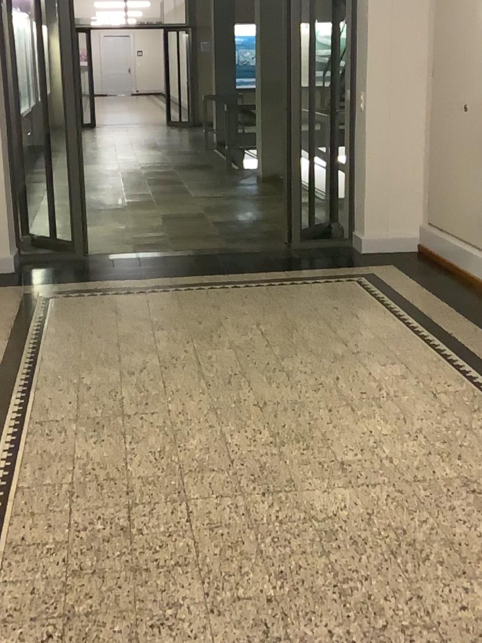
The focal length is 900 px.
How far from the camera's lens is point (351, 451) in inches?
141

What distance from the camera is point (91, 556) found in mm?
2859

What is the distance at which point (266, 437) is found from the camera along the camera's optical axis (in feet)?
12.1

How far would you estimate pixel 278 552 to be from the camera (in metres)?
2.88

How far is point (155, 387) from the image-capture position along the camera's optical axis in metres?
4.23

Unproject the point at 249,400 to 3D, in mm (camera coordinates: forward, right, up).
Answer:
(4085, 35, -349)

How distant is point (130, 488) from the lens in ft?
10.8

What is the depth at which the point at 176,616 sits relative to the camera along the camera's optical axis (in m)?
2.57

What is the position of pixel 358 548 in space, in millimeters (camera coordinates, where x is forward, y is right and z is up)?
(2894, 368, -705)

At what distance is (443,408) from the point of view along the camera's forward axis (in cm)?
397

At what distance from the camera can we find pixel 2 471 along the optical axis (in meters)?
3.42
